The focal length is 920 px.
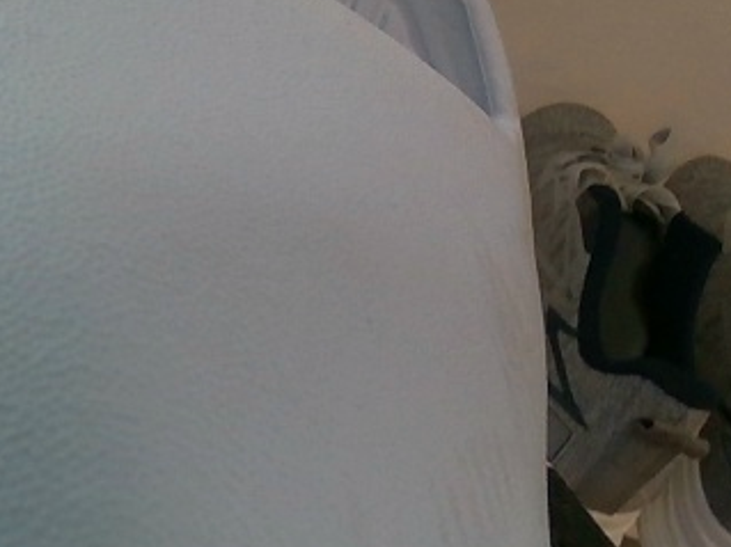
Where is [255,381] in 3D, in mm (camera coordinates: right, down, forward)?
(-8, 8, 66)

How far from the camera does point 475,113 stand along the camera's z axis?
8.9cm

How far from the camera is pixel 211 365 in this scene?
2.58 inches

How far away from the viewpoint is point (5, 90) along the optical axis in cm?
6.6

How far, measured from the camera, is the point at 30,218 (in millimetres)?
65

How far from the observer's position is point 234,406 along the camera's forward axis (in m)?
0.07

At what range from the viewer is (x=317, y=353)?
0.07m

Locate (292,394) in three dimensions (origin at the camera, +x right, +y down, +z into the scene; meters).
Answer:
(-0.005, 0.009, 0.066)

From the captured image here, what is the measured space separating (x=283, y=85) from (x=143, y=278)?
19mm

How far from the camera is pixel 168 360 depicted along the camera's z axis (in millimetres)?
65

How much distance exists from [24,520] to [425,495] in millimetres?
27

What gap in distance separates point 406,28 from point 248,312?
0.161 ft

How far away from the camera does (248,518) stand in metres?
0.06

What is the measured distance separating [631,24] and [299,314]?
0.42 meters

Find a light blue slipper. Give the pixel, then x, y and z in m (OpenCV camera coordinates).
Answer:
(90, 374), at (-0.018, 0.007, 0.063)
